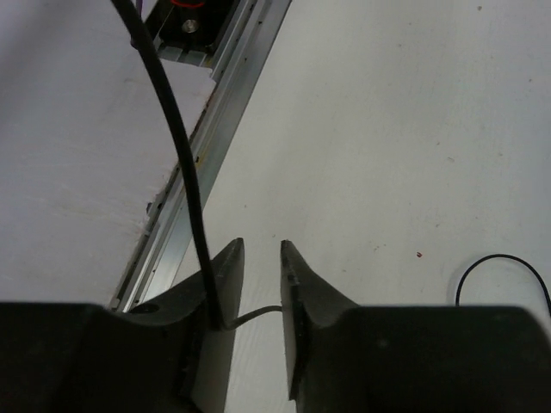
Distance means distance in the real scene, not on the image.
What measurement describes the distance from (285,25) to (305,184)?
0.20 meters

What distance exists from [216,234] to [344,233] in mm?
111

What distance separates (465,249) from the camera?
0.28 metres

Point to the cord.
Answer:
(179, 146)

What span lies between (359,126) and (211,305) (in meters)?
0.28

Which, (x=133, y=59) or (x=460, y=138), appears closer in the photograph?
(x=460, y=138)

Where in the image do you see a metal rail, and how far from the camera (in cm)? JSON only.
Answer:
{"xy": [219, 103], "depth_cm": 35.3}

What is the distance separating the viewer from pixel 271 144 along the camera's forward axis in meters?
0.33

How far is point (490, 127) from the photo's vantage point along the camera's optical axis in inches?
12.41

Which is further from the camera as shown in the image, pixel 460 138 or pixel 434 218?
pixel 460 138

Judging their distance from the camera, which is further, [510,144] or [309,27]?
[309,27]

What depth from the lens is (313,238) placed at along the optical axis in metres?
0.29

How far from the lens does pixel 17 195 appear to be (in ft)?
1.07

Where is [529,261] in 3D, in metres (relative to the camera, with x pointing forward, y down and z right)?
(0.268, 0.041, 0.204)

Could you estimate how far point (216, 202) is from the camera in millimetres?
308

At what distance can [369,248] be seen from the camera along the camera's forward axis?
0.28 meters

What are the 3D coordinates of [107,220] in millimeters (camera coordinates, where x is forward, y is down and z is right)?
(308, 8, -155)

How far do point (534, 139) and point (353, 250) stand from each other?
0.20 m

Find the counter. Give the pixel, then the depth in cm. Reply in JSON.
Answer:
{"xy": [413, 129], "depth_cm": 32.1}

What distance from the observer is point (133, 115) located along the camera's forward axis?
351mm
